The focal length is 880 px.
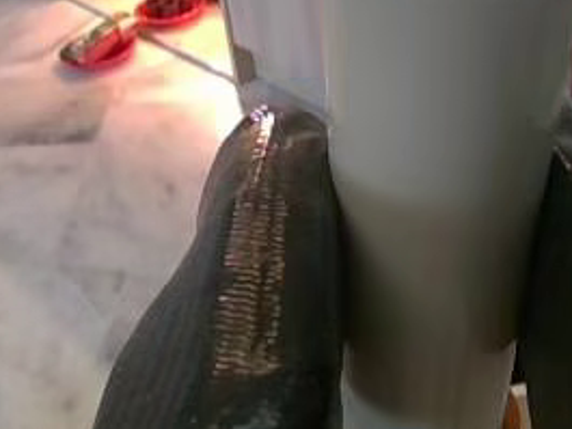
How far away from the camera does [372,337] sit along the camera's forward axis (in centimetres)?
8.8

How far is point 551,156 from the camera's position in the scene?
0.261 feet

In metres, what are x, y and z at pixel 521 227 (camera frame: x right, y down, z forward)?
(0.022, 0.001, 0.080)

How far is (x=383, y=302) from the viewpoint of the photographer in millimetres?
84

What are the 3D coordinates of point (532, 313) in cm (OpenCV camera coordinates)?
(2.4, 1.0, 8.7)

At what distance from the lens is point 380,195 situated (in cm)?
7.6

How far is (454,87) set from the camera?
2.64 inches

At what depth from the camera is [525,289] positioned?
88 millimetres

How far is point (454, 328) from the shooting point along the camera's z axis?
8.6 cm

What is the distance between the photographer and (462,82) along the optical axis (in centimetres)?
6.7

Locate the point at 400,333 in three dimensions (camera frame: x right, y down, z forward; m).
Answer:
(0.011, 0.011, 0.086)

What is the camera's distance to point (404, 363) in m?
0.089
